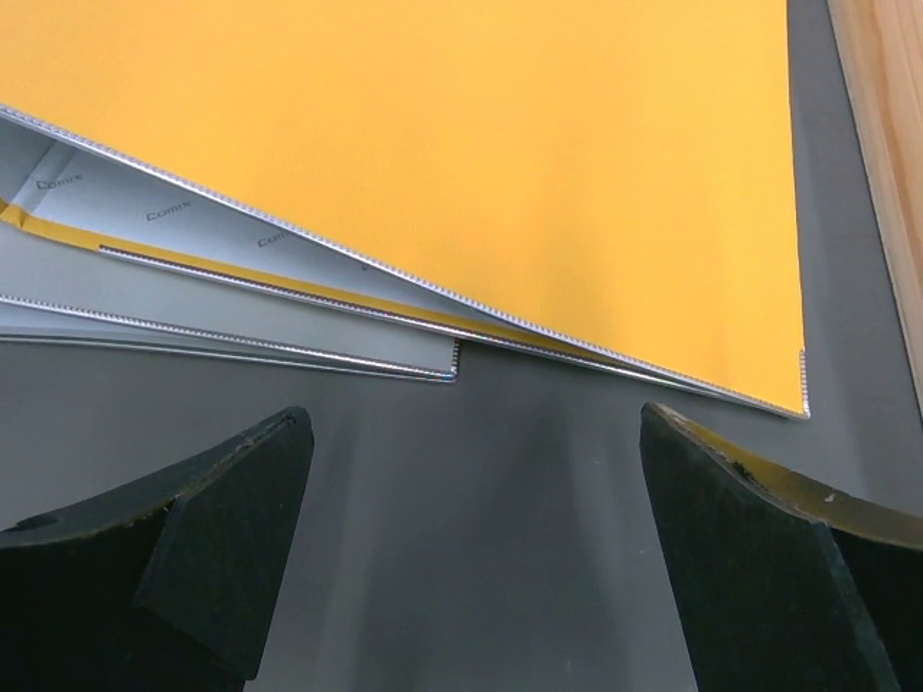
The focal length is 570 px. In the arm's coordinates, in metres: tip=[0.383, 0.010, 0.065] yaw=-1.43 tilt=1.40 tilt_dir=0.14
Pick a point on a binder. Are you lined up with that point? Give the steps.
Binder: at (183, 313)
Spot straight below the gripper: (480, 477)
Error right in the image ≈ -0.105 m
Error up in the image ≈ 0.052 m
Image right, in the arm's axes = (cos(yaw), sin(yaw)) = (cos(-1.43), sin(-1.43)) = (0.140, -0.990)
Image up, in the arm's axes = (-sin(yaw), cos(yaw)) = (0.990, 0.140)
Move = error right × image right + error up × image up = -0.105 × (0.140, -0.990) + 0.052 × (0.990, 0.140) = (0.037, 0.111) m
Goal = tip + move = (0.383, 0.010) + (0.037, 0.111) = (0.420, 0.121) m
Length of the move = √(0.037² + 0.111²) = 0.117 m
Lined up (within 0.02 m)? 0.117 ≥ 0.02, so no
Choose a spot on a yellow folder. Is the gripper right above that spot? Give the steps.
Yellow folder: at (571, 166)
Spot straight below the gripper: (480, 477)
Error right in the image ≈ 0.035 m
Error up in the image ≈ 0.095 m
Image right, in the arm's axes = (cos(yaw), sin(yaw)) = (cos(-1.43), sin(-1.43)) = (0.140, -0.990)
Image up, in the arm's axes = (-sin(yaw), cos(yaw)) = (0.990, 0.140)
Move = error right × image right + error up × image up = 0.035 × (0.140, -0.990) + 0.095 × (0.990, 0.140) = (0.099, -0.021) m
Goal = tip + move = (0.383, 0.010) + (0.099, -0.021) = (0.482, -0.011) m
Length of the move = √(0.099² + (-0.021)²) = 0.101 m
Lined up (within 0.02 m)? 0.101 ≥ 0.02, so no
